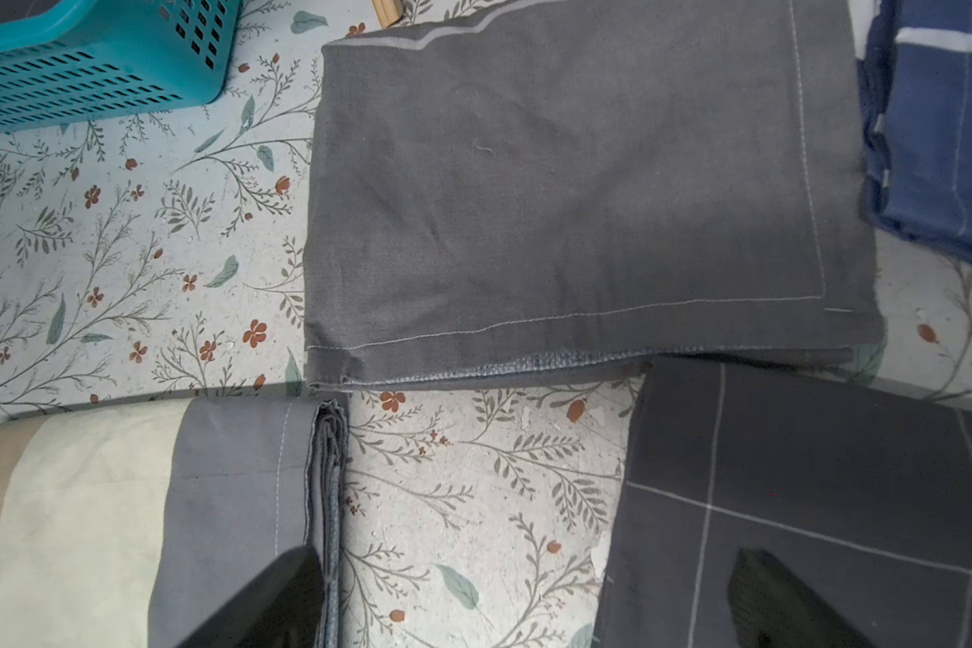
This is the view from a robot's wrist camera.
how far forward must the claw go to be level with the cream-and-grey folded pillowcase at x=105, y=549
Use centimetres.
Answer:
11.3
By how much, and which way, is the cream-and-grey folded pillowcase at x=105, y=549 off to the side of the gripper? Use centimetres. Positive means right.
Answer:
-24.4
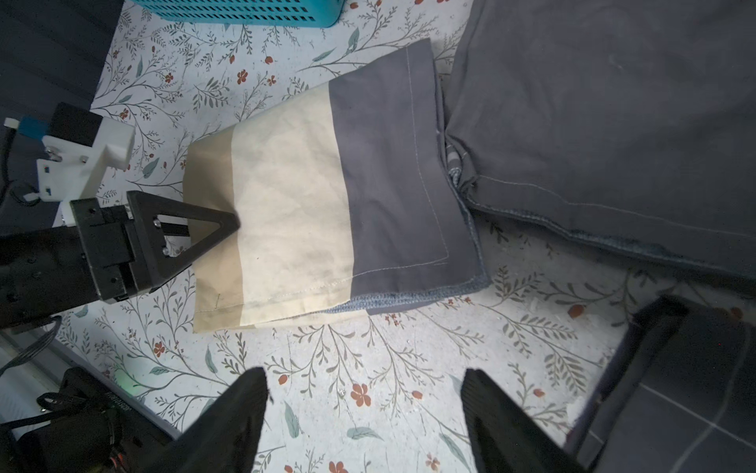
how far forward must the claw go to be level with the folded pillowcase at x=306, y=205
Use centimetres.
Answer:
15.4
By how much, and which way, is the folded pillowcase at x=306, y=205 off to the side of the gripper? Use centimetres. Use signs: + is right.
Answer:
-5.6
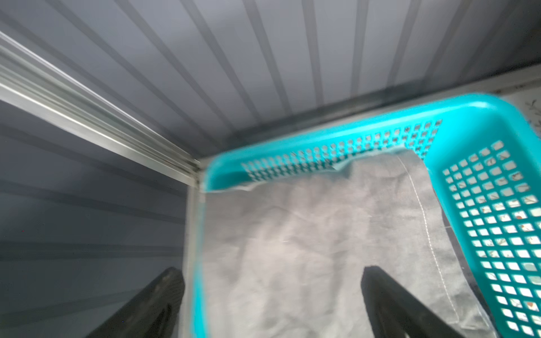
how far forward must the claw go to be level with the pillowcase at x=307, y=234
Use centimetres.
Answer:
10.1
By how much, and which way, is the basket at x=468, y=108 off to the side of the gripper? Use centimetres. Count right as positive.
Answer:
20.4
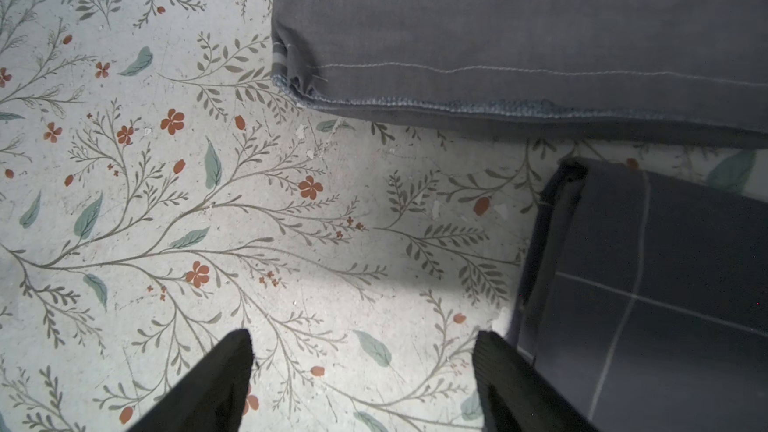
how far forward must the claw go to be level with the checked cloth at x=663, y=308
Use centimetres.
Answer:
3.4
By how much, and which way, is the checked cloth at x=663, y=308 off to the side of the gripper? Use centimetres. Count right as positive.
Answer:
13.4
